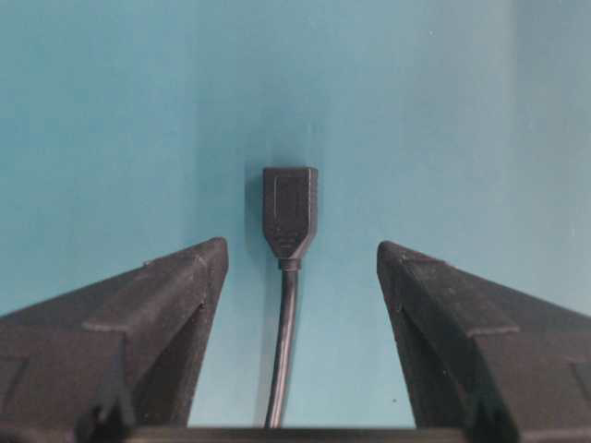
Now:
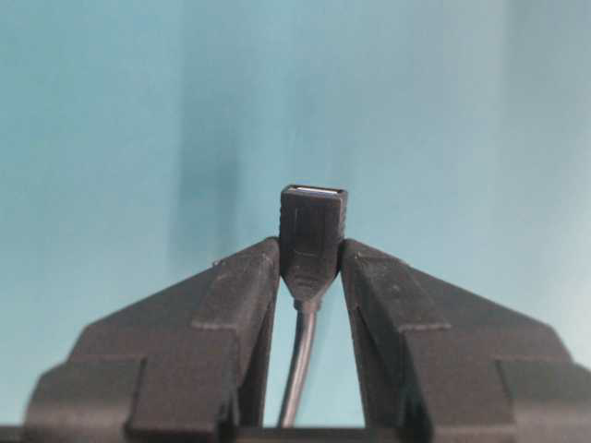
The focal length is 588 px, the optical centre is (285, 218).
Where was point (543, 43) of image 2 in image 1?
[561, 14]
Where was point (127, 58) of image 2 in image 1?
[149, 63]
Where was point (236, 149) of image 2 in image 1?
[259, 143]
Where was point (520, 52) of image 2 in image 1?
[538, 24]
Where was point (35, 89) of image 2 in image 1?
[63, 99]
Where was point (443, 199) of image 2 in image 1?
[473, 179]
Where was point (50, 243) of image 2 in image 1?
[83, 248]
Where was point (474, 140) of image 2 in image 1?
[499, 116]
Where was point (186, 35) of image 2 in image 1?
[203, 36]
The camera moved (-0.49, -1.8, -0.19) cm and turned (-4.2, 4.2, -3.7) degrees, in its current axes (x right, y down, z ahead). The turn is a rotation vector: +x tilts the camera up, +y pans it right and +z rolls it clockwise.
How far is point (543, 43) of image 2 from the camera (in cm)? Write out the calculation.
In image 1: (561, 14)
Lens distortion: small
Corrected for the turn = (561, 14) rotated by (4.2, -4.2, 3.7) degrees = (530, -11)
Parallax in y = -11 - 43 = -54 px
Pixels from centre = -11 - 218 = -229 px
Depth = (focal length * move down - pixels from centre * move ahead) / parallax = (588 * (-1.8) - (-229) * (-0.19)) / (-54) = (-1058.4 - 43.51) / (-54) = -1101.91 / (-54) = 20.4 cm
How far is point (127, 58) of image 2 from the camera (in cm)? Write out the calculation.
In image 1: (149, 63)
Lens distortion: small
Corrected for the turn = (149, 63) rotated by (4.2, -4.2, 3.7) degrees = (111, 2)
Parallax in y = 2 - 58 = -56 px
Pixels from centre = 2 - 218 = -216 px
Depth = (focal length * move down - pixels from centre * move ahead) / parallax = (588 * (-1.8) - (-216) * (-0.19)) / (-56) = (-1058.4 - 41.04) / (-56) = -1099.44 / (-56) = 19.6 cm
